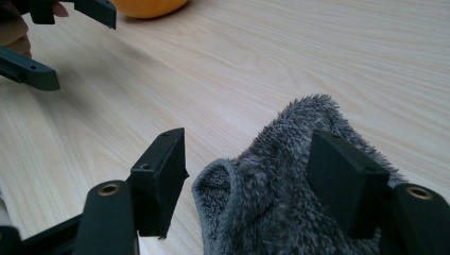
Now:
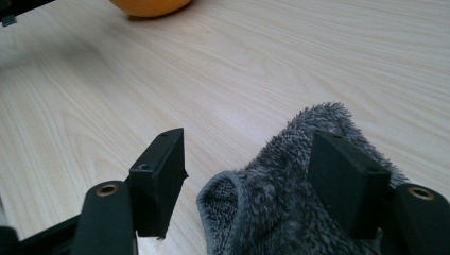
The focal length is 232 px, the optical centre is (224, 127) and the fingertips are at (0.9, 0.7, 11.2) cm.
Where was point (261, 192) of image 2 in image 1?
[253, 179]
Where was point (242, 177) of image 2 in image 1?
[235, 165]
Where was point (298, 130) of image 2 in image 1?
[288, 119]
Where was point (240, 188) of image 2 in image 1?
[232, 174]
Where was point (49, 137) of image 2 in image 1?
[48, 133]
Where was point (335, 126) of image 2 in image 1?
[323, 116]
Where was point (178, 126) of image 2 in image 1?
[177, 124]
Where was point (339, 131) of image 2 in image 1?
[326, 120]
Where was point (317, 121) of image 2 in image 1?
[306, 111]
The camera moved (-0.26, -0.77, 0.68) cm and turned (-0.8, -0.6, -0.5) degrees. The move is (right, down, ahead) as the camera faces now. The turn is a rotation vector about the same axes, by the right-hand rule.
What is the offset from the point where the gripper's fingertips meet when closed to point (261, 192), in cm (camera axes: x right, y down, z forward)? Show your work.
Same point in image 1: (253, 179)
Lens distortion: small
Corrected for the turn = (253, 179) rotated by (0.8, 0.6, 0.5) degrees = (255, 176)
Parallax in y = 176 - 192 = -16 px
Pixels from centre = 176 - 127 = 49 px
Depth = (focal length · move down - pixels from centre · move ahead) / parallax = (232 · (-0.77) - 49 · 0.68) / (-16) = (-178.64 - 33.32) / (-16) = -211.96 / (-16) = 13.2 cm
Right of the camera = (x - centre x) · depth / focal length = (261 - 224) · 13.2 / 232 = 2.1 cm
Down from the camera = (y - centre y) · depth / focal length = (192 - 127) · 13.2 / 232 = 3.7 cm
Offset = (right, down, depth) - fingertips = (2.1, 3.7, 13.2) - (0.9, 0.7, 11.2) = (1.2, 3.0, 2.0) cm
Is that point where the fingertips would close? no
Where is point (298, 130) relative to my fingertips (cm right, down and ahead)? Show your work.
Same point in image 1: (288, 119)
Lens distortion: small
Corrected for the turn = (288, 119) rotated by (0.8, 0.6, 0.5) degrees = (291, 116)
Parallax in y = 116 - 130 = -14 px
Pixels from centre = 116 - 127 = -11 px
Depth = (focal length · move down - pixels from centre · move ahead) / parallax = (232 · (-0.77) - (-11) · 0.68) / (-14) = (-178.64 - (-7.48)) / (-14) = -171.16 / (-14) = 12.2 cm
Right of the camera = (x - centre x) · depth / focal length = (298 - 224) · 12.2 / 232 = 3.9 cm
Down from the camera = (y - centre y) · depth / focal length = (130 - 127) · 12.2 / 232 = 0.2 cm
Offset = (right, down, depth) - fingertips = (3.9, 0.2, 12.2) - (0.9, 0.7, 11.2) = (3.0, -0.5, 1.0) cm
Is that point where the fingertips would close? maybe
